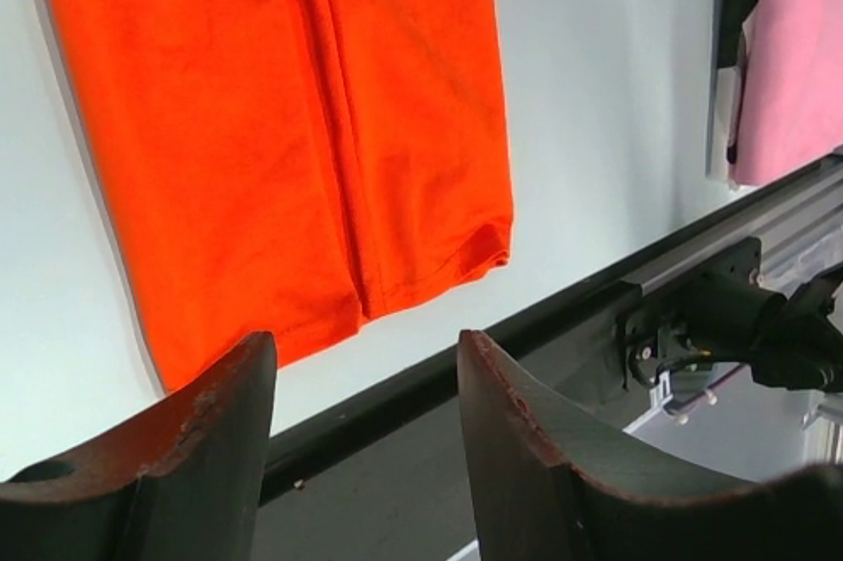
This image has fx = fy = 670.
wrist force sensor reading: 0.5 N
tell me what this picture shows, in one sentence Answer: a robot gripper's two dark fingers are over the edge of a white table with a bright orange cloth on it, with something pink in the top right corner and some black hardware at the right.
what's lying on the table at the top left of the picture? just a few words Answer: a folded piece of cloth
would 160 millimeters of forward travel leave the gripper short of the point seen at (408, 391)
Return a boolean. Answer: False
Give the lateral move that would center the gripper on the point seen at (408, 391). [mm] Answer: right by 25
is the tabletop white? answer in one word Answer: yes
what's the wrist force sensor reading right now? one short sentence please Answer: the wrist force sensor reads 0.5 N.
